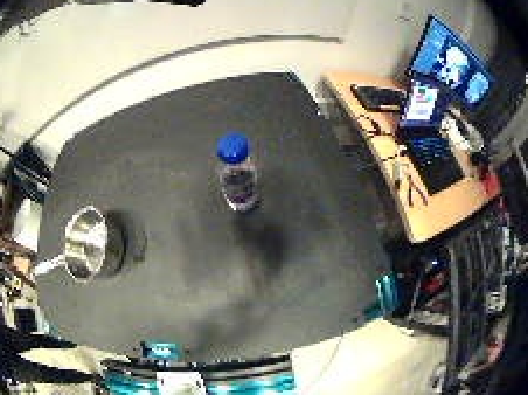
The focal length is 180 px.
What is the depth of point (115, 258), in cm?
35.5
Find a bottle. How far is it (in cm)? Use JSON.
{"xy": [237, 171], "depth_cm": 25.2}
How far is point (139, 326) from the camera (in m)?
0.319
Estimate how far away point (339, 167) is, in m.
0.425
